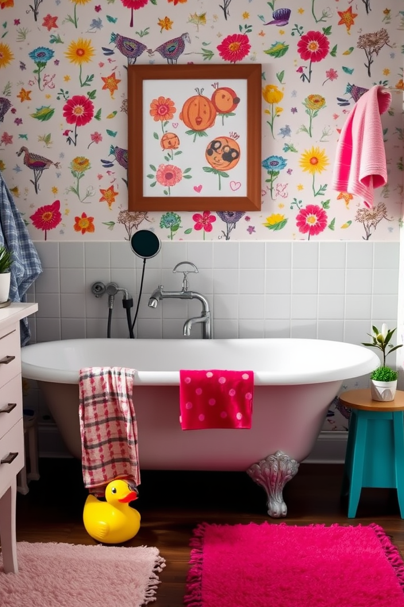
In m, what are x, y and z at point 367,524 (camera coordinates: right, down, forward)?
(0.70, 0.93, 2.91)

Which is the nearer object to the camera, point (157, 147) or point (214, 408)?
point (214, 408)

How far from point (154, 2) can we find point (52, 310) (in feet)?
5.60

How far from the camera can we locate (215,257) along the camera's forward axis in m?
3.60

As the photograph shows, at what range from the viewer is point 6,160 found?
3572 mm

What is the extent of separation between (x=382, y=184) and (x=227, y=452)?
1.48m

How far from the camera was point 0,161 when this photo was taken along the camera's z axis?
11.7ft

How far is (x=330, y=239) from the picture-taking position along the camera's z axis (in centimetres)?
357

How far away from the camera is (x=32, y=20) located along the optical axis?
3.46m

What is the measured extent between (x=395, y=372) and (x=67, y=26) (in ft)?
7.83

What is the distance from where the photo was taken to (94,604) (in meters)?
2.32

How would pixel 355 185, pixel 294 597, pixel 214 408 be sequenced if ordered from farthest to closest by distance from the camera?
1. pixel 355 185
2. pixel 214 408
3. pixel 294 597

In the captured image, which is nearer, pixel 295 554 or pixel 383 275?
pixel 295 554

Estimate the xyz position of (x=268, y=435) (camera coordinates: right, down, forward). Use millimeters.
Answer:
(287, 569, 2973)

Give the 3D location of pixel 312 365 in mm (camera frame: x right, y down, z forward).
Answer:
(559, 311, 3455)

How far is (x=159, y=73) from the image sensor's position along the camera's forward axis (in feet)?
11.3

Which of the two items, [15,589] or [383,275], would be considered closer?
[15,589]

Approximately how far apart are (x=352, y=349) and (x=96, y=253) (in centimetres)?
142

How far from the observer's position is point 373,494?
3209mm

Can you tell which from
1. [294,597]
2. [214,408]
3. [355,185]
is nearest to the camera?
[294,597]

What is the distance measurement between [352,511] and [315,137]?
183cm

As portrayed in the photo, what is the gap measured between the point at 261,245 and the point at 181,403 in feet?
3.68

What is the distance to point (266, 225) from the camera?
357cm
